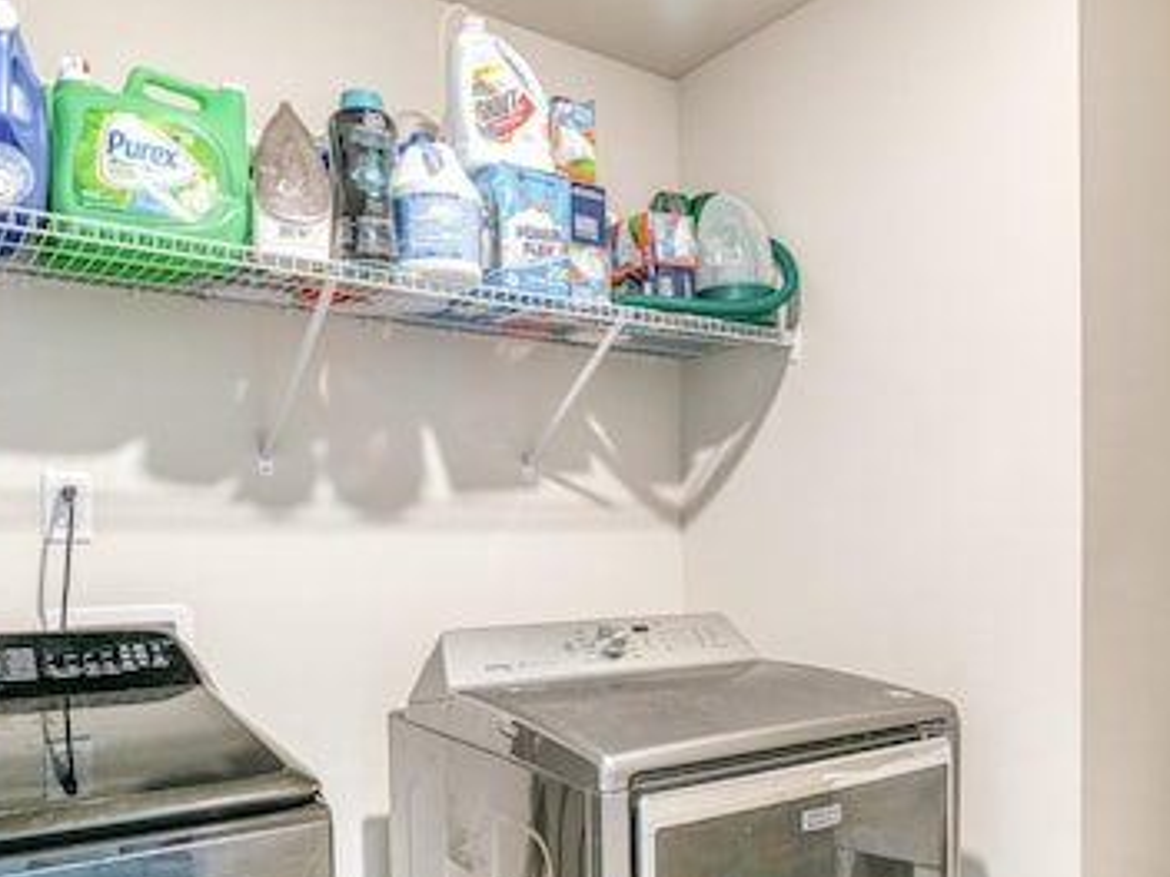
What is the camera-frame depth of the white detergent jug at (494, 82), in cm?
180.7
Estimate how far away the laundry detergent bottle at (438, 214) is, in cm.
166.9
